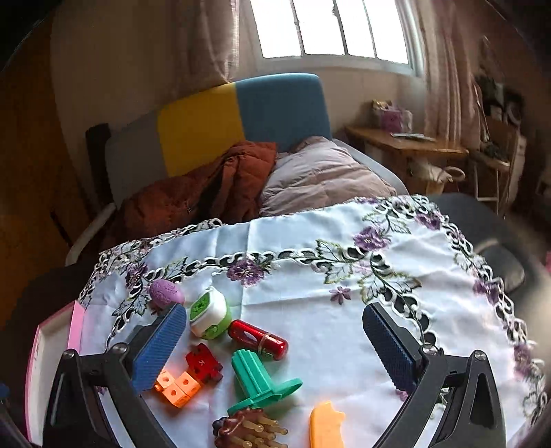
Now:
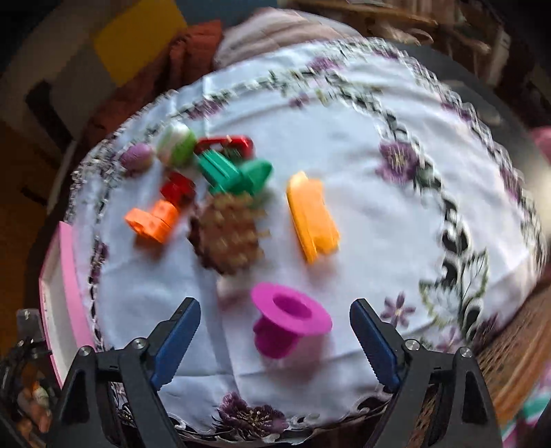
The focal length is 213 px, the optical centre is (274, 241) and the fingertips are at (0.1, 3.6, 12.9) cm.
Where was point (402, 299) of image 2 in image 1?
out of view
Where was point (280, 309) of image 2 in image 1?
out of view
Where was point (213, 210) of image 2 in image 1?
[241, 428]
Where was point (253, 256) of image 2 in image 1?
out of view
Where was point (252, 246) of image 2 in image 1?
out of view
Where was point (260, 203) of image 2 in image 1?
[283, 410]
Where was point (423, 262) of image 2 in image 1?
out of view
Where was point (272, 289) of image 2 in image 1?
out of view
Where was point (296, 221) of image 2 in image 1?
[312, 442]
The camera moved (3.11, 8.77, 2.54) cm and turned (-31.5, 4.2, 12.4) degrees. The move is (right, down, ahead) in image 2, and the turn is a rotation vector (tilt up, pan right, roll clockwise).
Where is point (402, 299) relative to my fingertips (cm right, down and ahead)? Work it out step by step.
Same point in image 1: out of view, so can't triangulate
Estimated depth ~ 13.7 cm
Right of the camera ~ 9.8 cm
Down from the camera ~ 4.4 cm
From the fingertips = (right, down, depth) - fingertips = (9.8, 4.4, 13.7) - (0.1, 3.6, 12.9) = (9.7, 0.8, 0.8) cm
If I closed now, would that point be between the fingertips? no
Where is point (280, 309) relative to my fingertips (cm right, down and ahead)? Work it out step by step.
Same point in image 1: out of view, so can't triangulate
Estimated depth ~ 12.5 cm
Right of the camera ~ 0.4 cm
Down from the camera ~ 4.2 cm
From the fingertips = (right, down, depth) - fingertips = (0.4, 4.2, 12.5) - (0.1, 3.6, 12.9) = (0.3, 0.6, -0.4) cm
If I closed now, would that point be between the fingertips? yes
